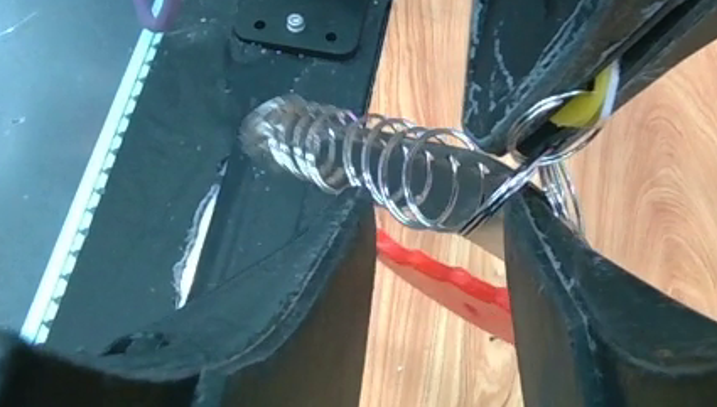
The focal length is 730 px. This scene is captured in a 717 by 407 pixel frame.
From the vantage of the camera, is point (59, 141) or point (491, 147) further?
point (59, 141)

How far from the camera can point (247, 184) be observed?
0.38 m

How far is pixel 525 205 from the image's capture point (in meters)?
0.13

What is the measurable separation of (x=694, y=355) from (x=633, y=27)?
0.163 ft

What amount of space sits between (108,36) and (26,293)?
0.14 metres

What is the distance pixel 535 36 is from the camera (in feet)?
0.37

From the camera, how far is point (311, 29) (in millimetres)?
405

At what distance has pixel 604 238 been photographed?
366 millimetres

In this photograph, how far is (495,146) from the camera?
0.13 meters

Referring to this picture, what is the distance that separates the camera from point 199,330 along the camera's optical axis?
8.5 centimetres

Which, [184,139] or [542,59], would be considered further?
[184,139]

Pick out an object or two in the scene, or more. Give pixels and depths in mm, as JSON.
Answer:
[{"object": "coil", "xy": [368, 157], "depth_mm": 161}]

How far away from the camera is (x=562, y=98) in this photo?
0.369 feet

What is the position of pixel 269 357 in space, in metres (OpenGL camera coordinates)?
(-0.008, -0.015, -0.073)

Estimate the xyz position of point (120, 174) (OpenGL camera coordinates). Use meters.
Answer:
(-0.117, 0.015, -0.379)

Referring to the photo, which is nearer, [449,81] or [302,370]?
[302,370]

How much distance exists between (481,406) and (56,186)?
0.23 meters

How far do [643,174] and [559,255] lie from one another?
0.30 m
